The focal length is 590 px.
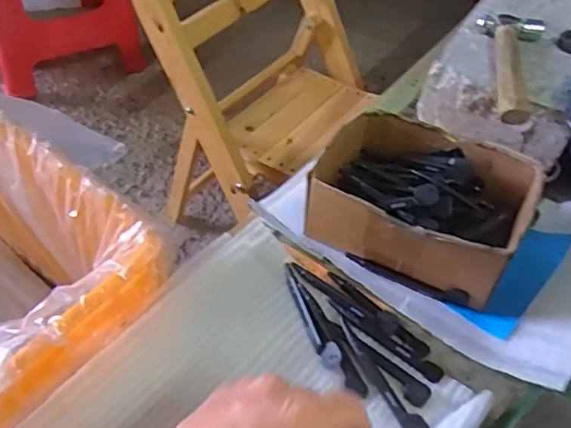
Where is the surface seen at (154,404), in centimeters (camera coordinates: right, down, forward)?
(-8.8, 12.8, 39.2)

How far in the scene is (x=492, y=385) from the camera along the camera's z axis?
435 mm

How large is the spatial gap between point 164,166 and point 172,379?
92.7 centimetres

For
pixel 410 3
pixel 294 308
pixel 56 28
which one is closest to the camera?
pixel 294 308

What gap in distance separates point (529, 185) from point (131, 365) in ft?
1.11

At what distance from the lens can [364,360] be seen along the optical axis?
428 mm

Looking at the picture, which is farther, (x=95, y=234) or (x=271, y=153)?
(x=271, y=153)

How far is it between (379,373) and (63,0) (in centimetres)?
143.1

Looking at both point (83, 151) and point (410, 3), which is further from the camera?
point (410, 3)

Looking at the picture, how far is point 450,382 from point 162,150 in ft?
3.28

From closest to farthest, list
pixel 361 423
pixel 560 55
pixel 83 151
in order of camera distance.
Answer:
pixel 361 423
pixel 560 55
pixel 83 151

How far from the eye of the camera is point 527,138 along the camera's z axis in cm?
56.3

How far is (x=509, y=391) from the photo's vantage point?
43.2 centimetres

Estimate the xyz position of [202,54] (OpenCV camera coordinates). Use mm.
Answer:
(-205, -394, 1446)

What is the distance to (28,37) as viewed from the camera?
1.26 meters

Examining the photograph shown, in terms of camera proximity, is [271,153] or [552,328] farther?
[271,153]

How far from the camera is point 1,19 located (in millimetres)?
1208

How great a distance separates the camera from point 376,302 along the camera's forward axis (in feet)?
1.54

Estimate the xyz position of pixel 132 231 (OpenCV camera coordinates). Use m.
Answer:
(-0.119, 0.014, 0.454)

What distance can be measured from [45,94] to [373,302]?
1.15 meters

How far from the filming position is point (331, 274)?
488mm

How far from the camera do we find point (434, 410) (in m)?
0.41

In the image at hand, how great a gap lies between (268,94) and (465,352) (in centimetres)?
70.7
